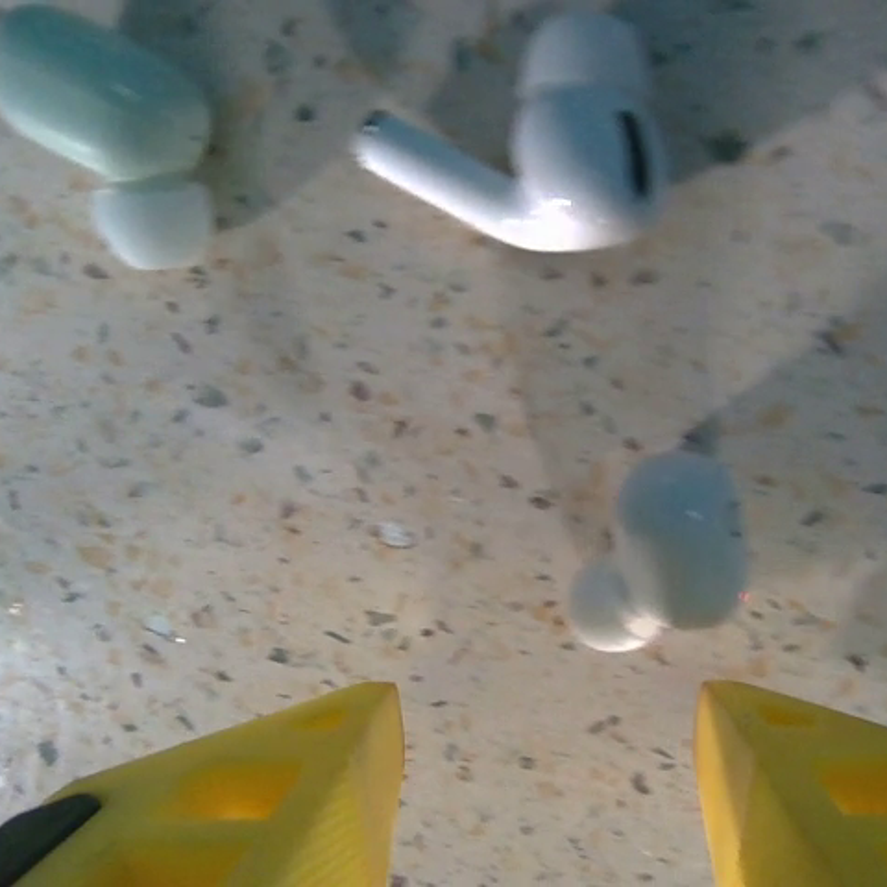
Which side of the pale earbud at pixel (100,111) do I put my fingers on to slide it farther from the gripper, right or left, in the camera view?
Right.
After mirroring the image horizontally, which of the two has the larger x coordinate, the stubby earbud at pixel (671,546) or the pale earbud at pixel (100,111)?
The pale earbud.
